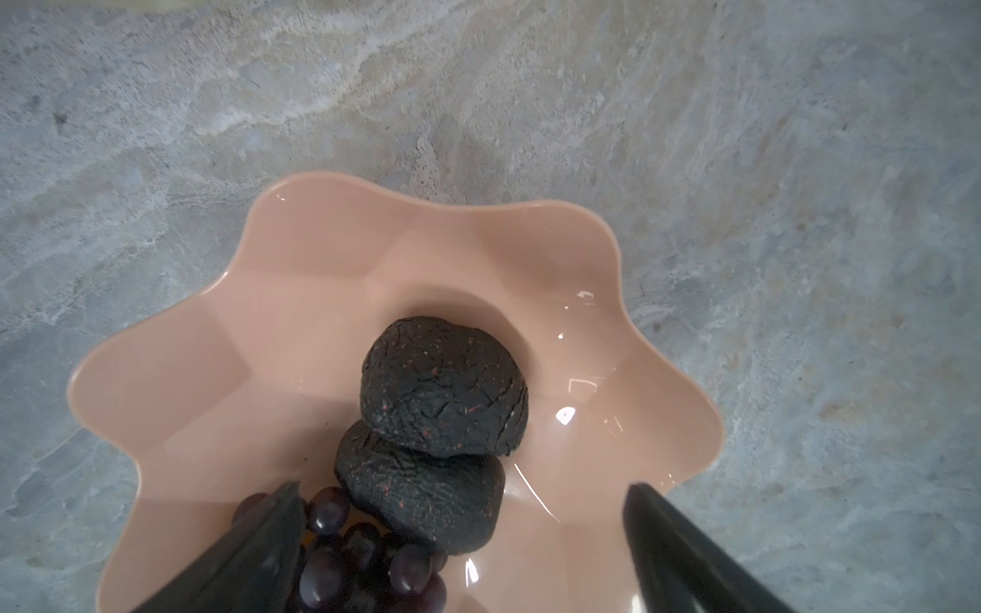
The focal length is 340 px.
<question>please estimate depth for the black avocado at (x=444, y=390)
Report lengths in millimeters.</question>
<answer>135 mm</answer>
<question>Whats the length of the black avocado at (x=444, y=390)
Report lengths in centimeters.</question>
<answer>7.7 cm</answer>
